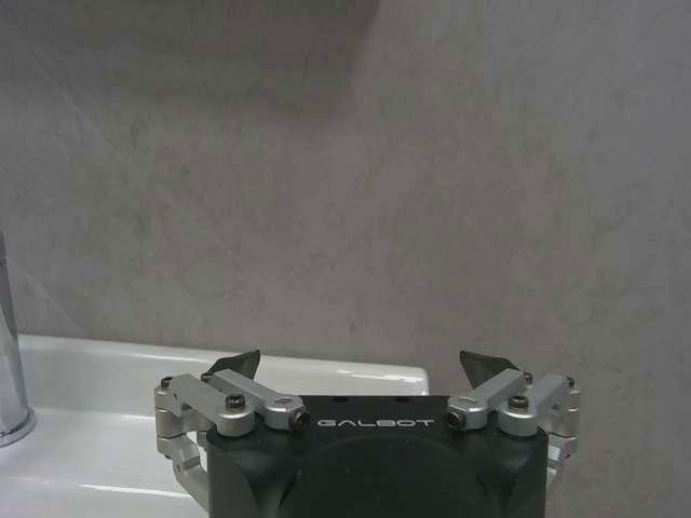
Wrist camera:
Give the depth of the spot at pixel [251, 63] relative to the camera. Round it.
The depth is 0.39 meters.

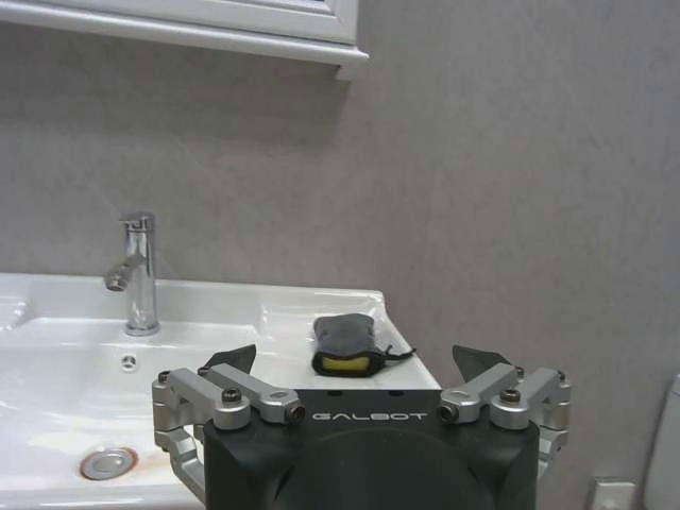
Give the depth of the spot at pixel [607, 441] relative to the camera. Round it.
The depth is 0.93 meters.

